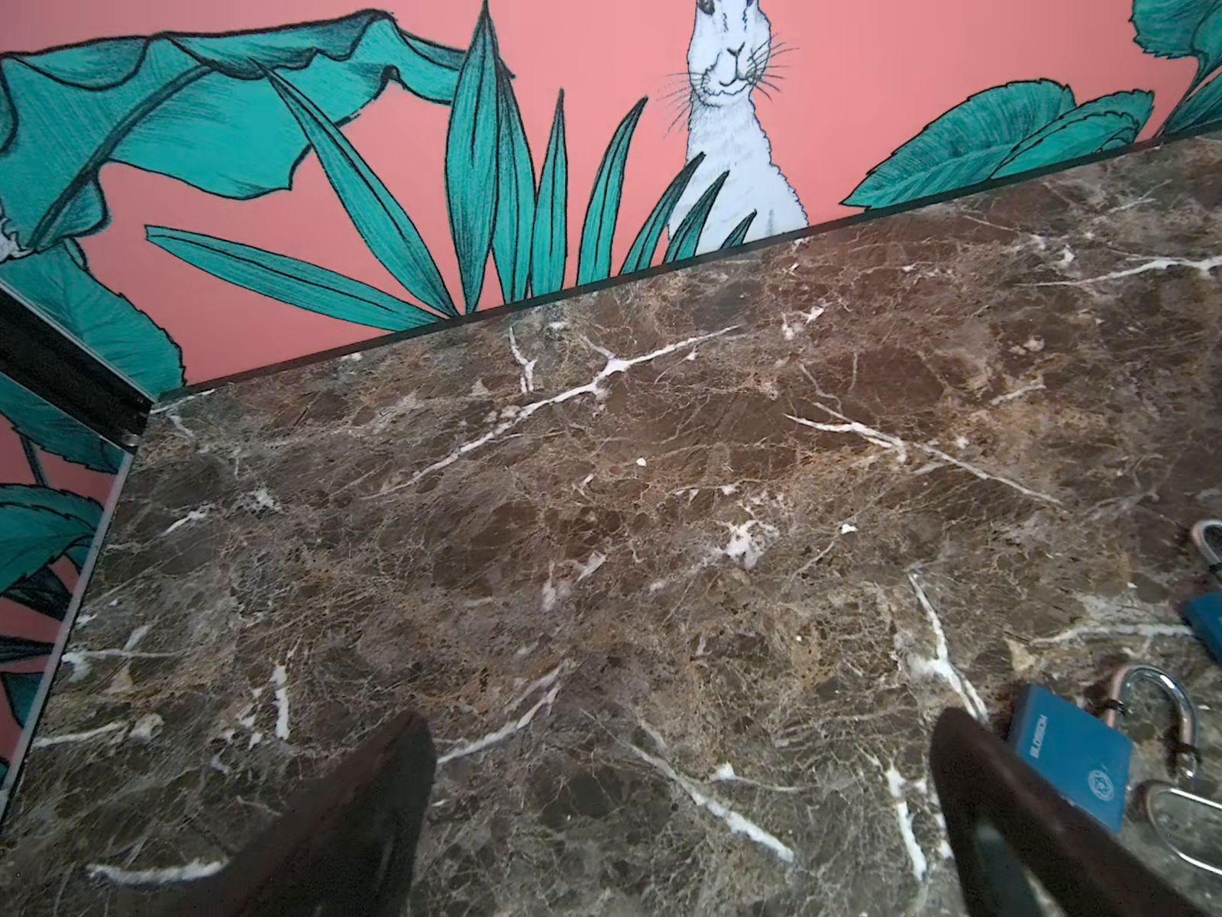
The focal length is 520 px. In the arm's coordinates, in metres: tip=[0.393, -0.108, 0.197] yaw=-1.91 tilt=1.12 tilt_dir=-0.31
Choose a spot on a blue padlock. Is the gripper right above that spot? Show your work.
Blue padlock: at (1074, 746)
Where the gripper would land: (693, 814)
Error right in the image ≈ 0.172 m
Error up in the image ≈ 0.019 m
Image right, in the arm's axes = (cos(yaw), sin(yaw)) = (cos(-1.91), sin(-1.91)) = (-0.333, -0.943)
Image up, in the arm's axes = (-sin(yaw), cos(yaw)) = (0.943, -0.333)
Move = error right · image right + error up · image up = 0.172 · (-0.333, -0.943) + 0.019 · (0.943, -0.333) = (-0.039, -0.169) m
Target = tip + move = (0.393, -0.108) + (-0.039, -0.169) = (0.354, -0.277) m
Length of the move = √((-0.039)² + (-0.169)²) = 0.173 m
Lined up (within 0.02 m)? 0.173 ≥ 0.02, so no
